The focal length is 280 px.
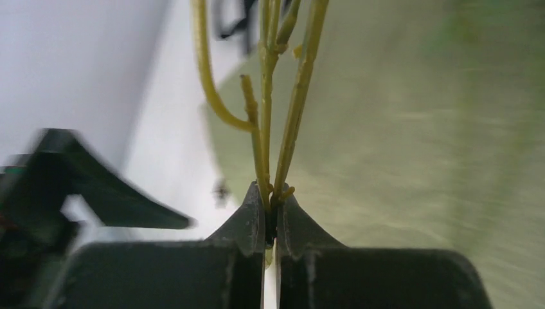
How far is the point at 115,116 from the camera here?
60.9 centimetres

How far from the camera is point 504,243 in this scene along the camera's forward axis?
0.673ft

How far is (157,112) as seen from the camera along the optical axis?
549 mm

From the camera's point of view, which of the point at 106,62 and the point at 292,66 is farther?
the point at 106,62

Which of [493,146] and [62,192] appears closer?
[62,192]

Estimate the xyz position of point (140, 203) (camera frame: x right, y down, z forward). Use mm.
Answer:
(-103, 38, 212)

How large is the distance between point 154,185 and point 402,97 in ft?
1.536

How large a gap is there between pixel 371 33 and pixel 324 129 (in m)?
0.105

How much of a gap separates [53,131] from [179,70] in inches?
13.94

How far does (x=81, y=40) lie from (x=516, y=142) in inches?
25.40

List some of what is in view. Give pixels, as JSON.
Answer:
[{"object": "stems", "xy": [297, 102]}]

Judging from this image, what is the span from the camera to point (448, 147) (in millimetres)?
230

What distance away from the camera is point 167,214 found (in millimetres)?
227

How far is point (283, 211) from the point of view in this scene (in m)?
0.100

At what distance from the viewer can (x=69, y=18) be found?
478 millimetres

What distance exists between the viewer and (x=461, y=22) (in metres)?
0.227

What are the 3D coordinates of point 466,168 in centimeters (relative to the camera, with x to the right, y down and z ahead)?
(15.5, 1.2, 22.2)
